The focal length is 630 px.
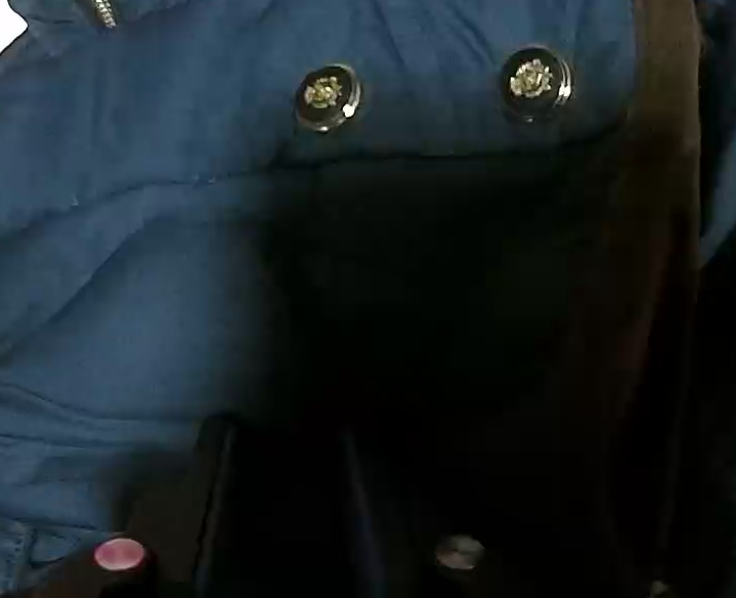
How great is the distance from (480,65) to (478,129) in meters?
0.013

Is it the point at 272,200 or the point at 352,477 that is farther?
the point at 272,200

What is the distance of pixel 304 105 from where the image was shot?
121 millimetres

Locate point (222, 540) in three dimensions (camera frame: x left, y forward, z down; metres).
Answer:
(0.019, 0.081, 0.034)

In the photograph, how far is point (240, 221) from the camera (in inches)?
4.75

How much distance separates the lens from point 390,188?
114 millimetres

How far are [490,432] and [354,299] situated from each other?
3.4 centimetres

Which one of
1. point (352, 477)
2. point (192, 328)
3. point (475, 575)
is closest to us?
point (475, 575)

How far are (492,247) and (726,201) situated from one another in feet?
0.140

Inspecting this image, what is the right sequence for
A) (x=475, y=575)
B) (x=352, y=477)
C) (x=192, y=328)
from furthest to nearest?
(x=192, y=328)
(x=352, y=477)
(x=475, y=575)

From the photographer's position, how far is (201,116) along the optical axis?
13.0 cm

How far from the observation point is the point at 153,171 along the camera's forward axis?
13.2cm

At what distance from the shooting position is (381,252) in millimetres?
113

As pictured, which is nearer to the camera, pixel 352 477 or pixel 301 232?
pixel 352 477

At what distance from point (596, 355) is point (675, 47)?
5.6 centimetres

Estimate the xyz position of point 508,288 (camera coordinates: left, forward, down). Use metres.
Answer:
(-0.024, 0.105, -0.002)

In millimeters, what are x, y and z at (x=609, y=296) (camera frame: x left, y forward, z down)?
(-39, 95, 0)

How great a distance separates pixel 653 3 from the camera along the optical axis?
0.328 feet

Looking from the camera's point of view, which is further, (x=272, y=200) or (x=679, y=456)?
(x=272, y=200)

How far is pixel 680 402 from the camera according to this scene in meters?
0.090

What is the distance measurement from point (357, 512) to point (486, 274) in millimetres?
45

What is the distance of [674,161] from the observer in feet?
0.306

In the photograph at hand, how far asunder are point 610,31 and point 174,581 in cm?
11.4
